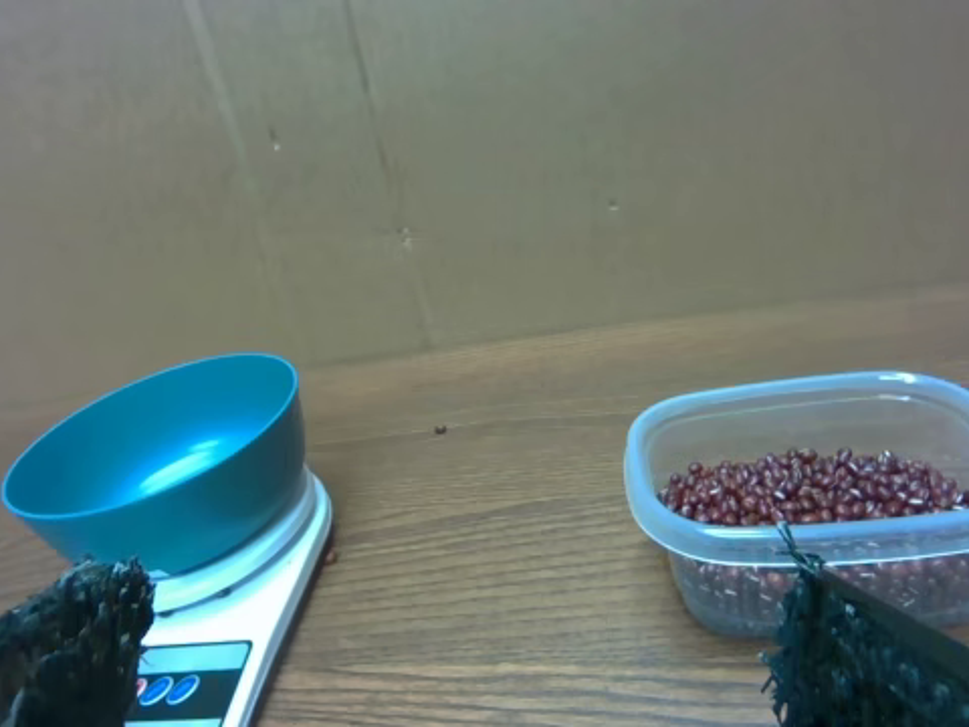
The up/down offset of the white scale at [227, 606] from the tool axis, in the gripper's own frame, is eight inches down.
From the fingertips, the distance to the blue bowl at [186, 491] comes to ten inches.
The white scale at [227, 606] lies at roughly fourteen inches from the camera.
